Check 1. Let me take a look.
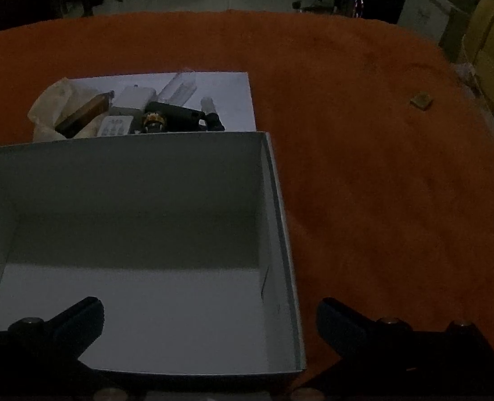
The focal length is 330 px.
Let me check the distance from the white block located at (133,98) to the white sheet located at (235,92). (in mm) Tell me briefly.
179 millimeters or so.
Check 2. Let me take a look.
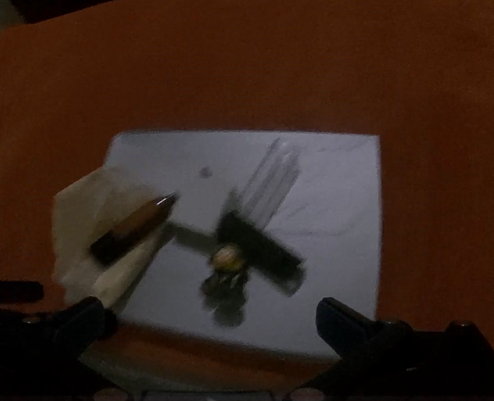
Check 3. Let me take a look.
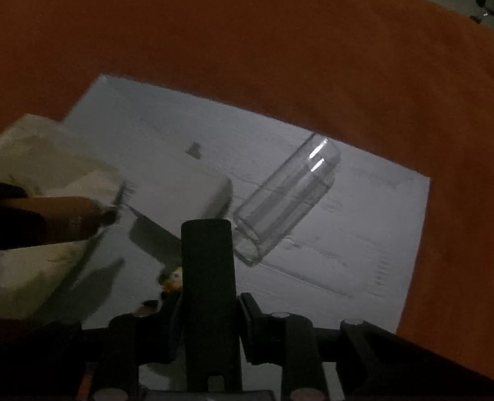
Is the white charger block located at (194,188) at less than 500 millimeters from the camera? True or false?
true
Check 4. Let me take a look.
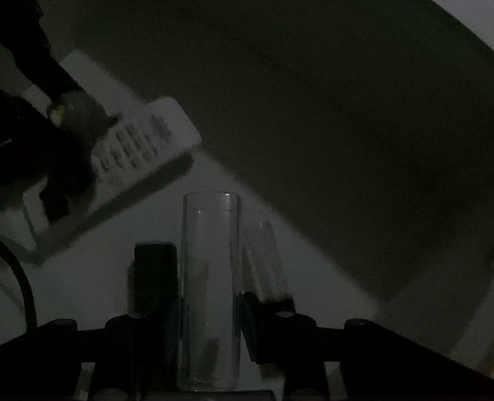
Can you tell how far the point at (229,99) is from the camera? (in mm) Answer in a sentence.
The camera is 240 millimeters from the point at (229,99).
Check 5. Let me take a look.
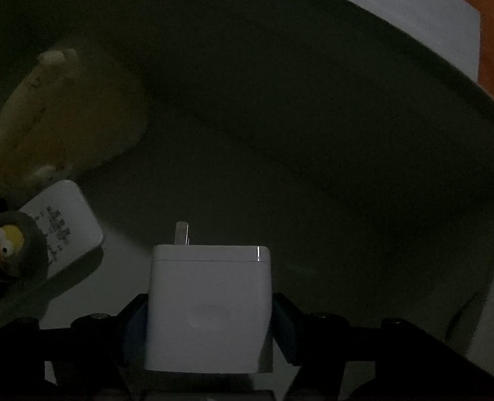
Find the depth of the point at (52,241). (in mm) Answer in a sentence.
It's roughly 178 millimeters from the lens.
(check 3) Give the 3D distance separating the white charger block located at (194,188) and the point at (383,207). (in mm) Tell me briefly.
Around 164 millimeters.
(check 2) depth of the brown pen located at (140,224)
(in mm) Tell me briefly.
367 millimeters from the camera.
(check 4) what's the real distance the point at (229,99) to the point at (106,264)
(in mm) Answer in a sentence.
That's roughly 146 millimeters.
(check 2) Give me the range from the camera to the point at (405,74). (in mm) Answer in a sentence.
It's 437 millimeters away.
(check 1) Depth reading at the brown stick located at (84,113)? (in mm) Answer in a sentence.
The depth is 476 millimeters.
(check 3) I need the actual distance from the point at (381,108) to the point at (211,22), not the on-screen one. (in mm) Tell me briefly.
About 271 millimeters apart.
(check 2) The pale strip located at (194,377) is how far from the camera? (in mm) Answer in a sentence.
It's about 337 millimeters away.
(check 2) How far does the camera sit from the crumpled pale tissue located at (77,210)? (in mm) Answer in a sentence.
The crumpled pale tissue located at (77,210) sits about 332 millimeters away.
